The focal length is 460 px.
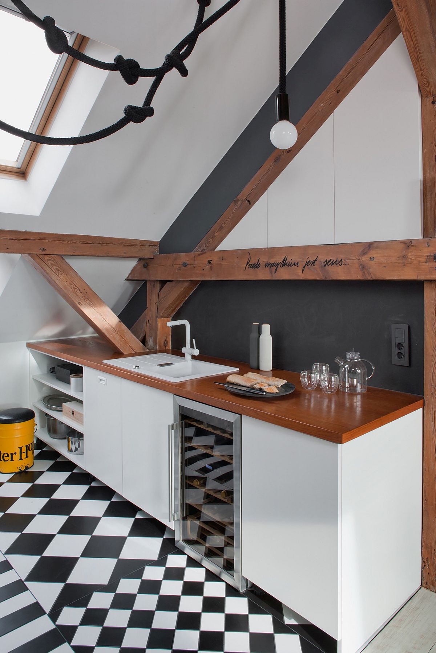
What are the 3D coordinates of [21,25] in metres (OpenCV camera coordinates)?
(-0.89, -1.37, 2.08)

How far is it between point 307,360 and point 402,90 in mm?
1292

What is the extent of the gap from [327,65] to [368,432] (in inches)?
67.3

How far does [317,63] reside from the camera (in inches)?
87.2

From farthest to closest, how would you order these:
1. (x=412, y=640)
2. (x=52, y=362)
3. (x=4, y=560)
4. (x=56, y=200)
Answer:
(x=52, y=362) > (x=56, y=200) > (x=4, y=560) > (x=412, y=640)

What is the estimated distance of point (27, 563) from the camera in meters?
2.11

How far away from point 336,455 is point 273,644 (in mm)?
763

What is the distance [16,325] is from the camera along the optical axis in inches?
131

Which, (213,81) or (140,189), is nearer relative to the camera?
(213,81)

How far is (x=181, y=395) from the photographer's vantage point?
2139 mm

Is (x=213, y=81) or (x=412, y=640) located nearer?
(x=412, y=640)

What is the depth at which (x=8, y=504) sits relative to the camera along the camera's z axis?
264 centimetres

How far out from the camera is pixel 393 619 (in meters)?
1.75

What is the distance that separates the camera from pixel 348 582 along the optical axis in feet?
5.06

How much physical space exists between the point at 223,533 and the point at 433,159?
177 centimetres

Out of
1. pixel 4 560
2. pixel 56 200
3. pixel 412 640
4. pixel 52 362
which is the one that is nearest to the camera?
pixel 412 640

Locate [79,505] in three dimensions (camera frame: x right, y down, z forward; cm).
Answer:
(-80, 103, 262)

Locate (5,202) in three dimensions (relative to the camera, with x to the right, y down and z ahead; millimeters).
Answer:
(-1156, -673, 2492)

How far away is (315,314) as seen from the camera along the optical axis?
2.33m

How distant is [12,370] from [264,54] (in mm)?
2721

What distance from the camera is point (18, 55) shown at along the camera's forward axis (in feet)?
7.17

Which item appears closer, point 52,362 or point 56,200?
point 56,200

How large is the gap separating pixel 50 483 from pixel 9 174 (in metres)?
1.88
